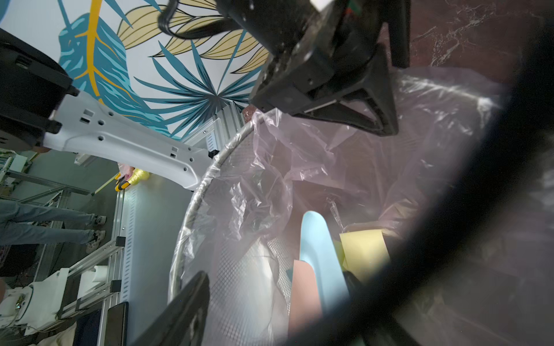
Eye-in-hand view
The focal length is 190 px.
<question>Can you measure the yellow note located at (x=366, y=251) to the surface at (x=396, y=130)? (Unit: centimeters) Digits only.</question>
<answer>17.1</answer>
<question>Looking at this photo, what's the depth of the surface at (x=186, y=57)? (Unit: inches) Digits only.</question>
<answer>20.0</answer>
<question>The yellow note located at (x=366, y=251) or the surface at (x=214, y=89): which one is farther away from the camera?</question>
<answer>surface at (x=214, y=89)</answer>
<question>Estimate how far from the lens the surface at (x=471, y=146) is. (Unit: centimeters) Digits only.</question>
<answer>10.2</answer>
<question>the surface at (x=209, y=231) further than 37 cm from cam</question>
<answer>nope</answer>
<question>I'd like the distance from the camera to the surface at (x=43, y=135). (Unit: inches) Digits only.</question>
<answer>8.3</answer>
